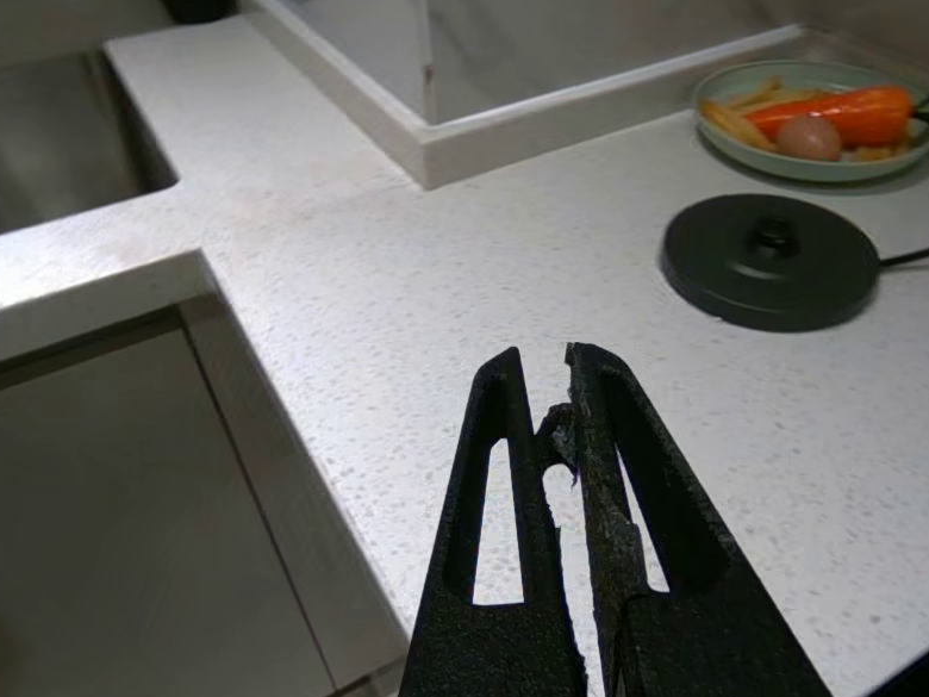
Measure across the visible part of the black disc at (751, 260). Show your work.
Real size: about 13.8 cm
Edges: (663, 251), (876, 275)
Size in the image = sqrt((876 - 663)^2 + (275 - 251)^2) = 214 px
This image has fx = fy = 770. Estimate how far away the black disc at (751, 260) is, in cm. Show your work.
Depth = focal length * real size / size in the image = 770 * 13.8 / 214 = 49.7 cm
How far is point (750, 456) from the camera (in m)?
0.41
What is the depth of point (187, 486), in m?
0.72
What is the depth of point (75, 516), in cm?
67.7
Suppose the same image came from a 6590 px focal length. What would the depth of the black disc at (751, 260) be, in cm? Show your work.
Depth = focal length * real size / size in the image = 6590 * 13.8 / 214 = 425.0 cm
